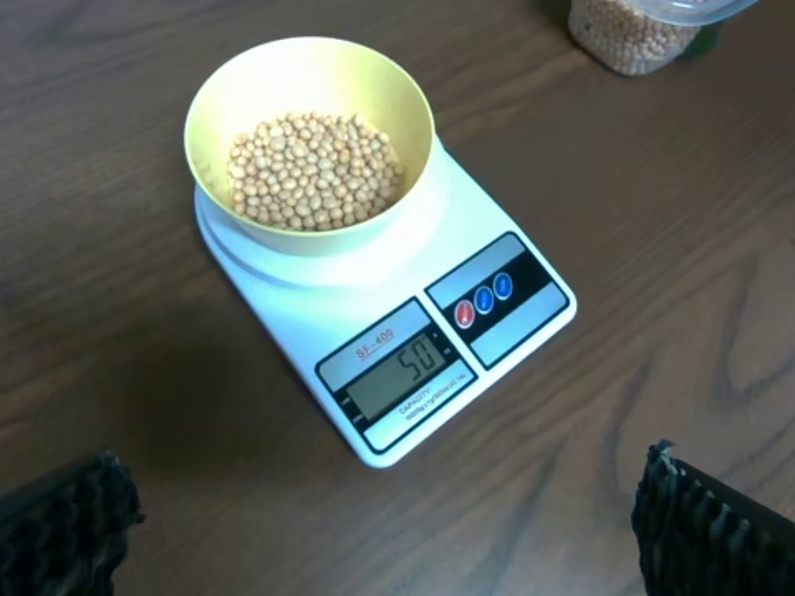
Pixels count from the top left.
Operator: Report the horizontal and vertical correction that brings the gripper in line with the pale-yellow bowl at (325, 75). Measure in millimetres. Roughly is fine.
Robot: left 35 / up 53
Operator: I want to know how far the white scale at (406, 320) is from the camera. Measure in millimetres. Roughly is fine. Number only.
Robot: 286
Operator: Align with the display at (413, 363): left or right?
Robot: right
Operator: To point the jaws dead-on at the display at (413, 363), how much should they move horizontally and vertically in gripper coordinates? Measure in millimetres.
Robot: right 12 / down 81
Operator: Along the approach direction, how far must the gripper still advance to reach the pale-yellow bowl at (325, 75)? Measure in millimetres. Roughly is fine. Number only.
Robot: 246
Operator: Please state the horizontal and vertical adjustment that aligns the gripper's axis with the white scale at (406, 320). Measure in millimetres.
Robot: right 9 / down 64
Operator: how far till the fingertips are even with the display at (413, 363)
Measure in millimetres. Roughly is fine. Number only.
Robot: 166
